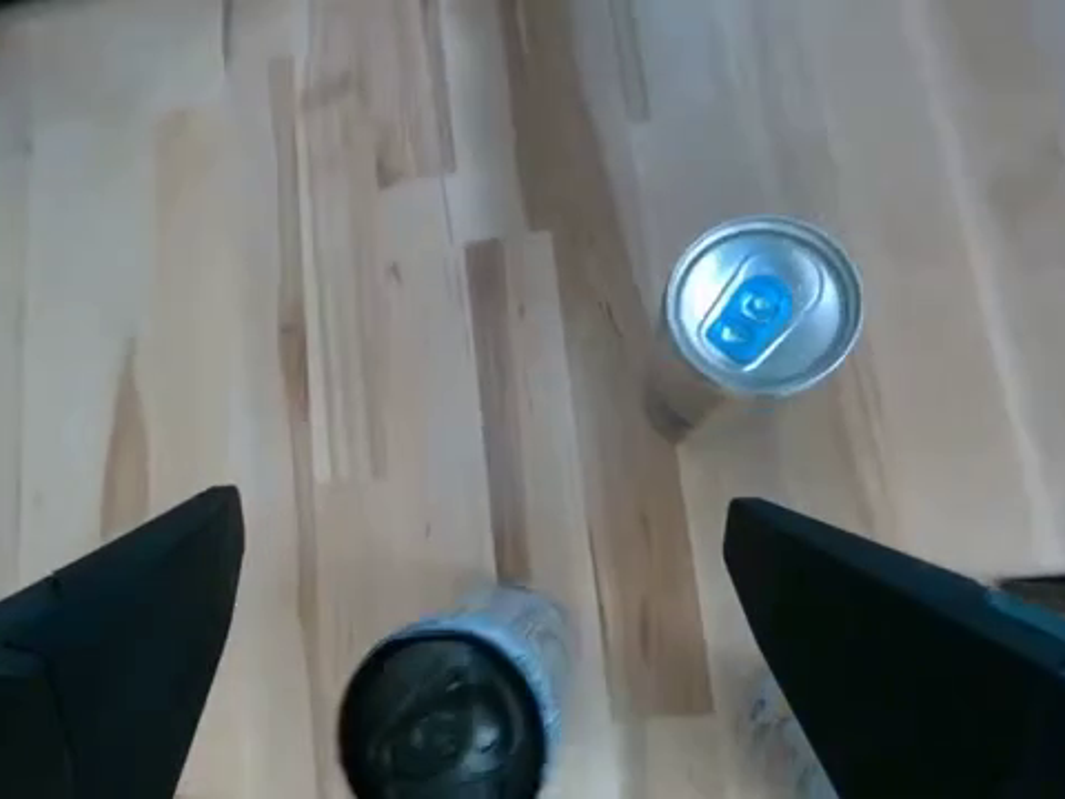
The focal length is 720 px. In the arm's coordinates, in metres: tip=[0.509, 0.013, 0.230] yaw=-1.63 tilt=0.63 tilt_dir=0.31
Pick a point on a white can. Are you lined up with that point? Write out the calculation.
White can: at (449, 709)
Where the gripper would land if lowered straight down: (583, 553)
Offset right in the picture ≈ -0.027 m
Offset up in the picture ≈ -0.041 m
Picture right, in the arm's axes = (cos(yaw), sin(yaw)) = (cos(-1.63), sin(-1.63)) = (-0.059, -0.998)
Picture up, in the arm's axes = (-sin(yaw), cos(yaw)) = (0.998, -0.059)
Move = offset right * picture right + offset up * picture up = -0.027 * (-0.059, -0.998) + (-0.041) * (0.998, -0.059) = (-0.039, 0.029) m
Target = tip + move = (0.509, 0.013) + (-0.039, 0.029) = (0.470, 0.042) m
Distance to move = sqrt((-0.039)^2 + 0.029^2) = 0.049 m
Lined up (within 0.02 m)? 0.049 >= 0.02, so no
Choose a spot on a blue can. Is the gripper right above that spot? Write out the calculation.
Blue can: at (764, 309)
Where the gripper would land if lowered straight down: (583, 553)
Offset right in the picture ≈ 0.058 m
Offset up in the picture ≈ 0.064 m
Picture right, in the arm's axes = (cos(yaw), sin(yaw)) = (cos(-1.63), sin(-1.63)) = (-0.059, -0.998)
Picture up, in the arm's axes = (-sin(yaw), cos(yaw)) = (0.998, -0.059)
Move = offset right * picture right + offset up * picture up = 0.058 * (-0.059, -0.998) + 0.064 * (0.998, -0.059) = (0.060, -0.062) m
Target = tip + move = (0.509, 0.013) + (0.060, -0.062) = (0.569, -0.049) m
Distance to move = sqrt(0.060^2 + (-0.062)^2) = 0.086 m
Lined up (within 0.02 m)? 0.086 >= 0.02, so no
